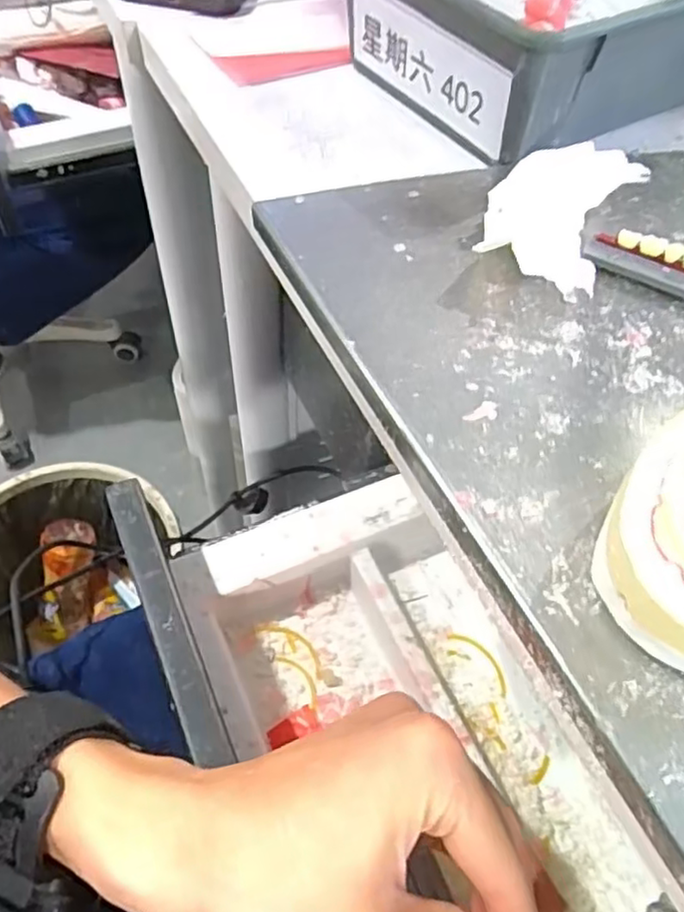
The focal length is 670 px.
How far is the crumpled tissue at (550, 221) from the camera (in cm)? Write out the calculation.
Edges: (591, 141), (525, 275)
Physical span ≈ 6.1 cm
Apparent span = sqrt((591 - 525)^2 + (275 - 141)^2) = 149 px
Distance = focal length * physical span / apparent span = 670 * 6.1 / 149 = 27.4 cm
